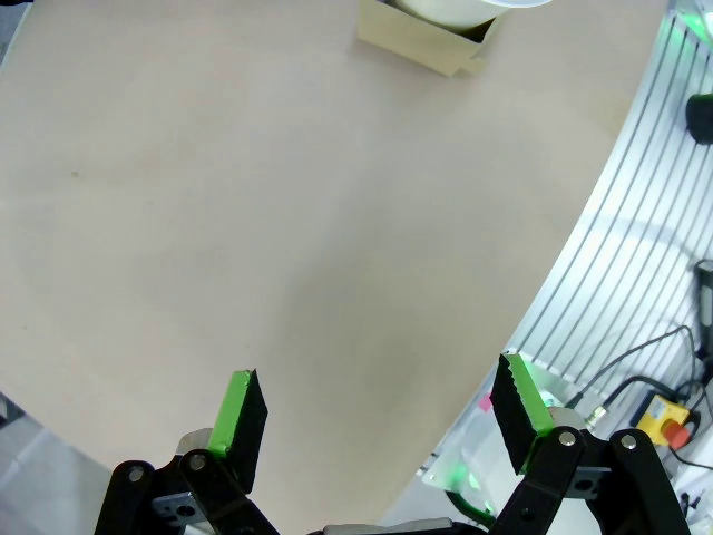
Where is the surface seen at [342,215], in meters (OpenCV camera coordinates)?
(-0.011, -0.047, 0.326)

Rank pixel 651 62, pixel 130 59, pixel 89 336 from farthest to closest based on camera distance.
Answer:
pixel 651 62 → pixel 89 336 → pixel 130 59

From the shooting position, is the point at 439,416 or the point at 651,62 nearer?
the point at 439,416

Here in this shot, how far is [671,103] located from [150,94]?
66.6cm

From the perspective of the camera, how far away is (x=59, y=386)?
36.5 cm

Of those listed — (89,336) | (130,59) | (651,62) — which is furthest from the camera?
(651,62)

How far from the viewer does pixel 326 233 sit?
329mm

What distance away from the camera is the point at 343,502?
397 millimetres

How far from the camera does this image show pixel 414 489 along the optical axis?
0.599 metres

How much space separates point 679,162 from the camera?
449 millimetres

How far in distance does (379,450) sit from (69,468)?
1837 millimetres

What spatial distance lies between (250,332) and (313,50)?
0.812 ft

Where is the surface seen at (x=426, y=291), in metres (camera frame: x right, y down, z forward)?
(0.060, 0.015, 0.341)

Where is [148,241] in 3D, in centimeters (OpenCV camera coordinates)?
(-18.6, -2.9, 32.9)

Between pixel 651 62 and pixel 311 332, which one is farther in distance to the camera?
pixel 651 62

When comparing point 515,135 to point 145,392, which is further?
point 145,392

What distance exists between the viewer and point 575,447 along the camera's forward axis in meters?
0.084

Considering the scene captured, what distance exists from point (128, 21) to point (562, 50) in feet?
1.305

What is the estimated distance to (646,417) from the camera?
0.514m

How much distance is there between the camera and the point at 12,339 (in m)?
0.353

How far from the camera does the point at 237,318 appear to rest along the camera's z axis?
0.346 m

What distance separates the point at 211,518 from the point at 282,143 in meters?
0.288

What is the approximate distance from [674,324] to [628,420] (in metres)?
0.174
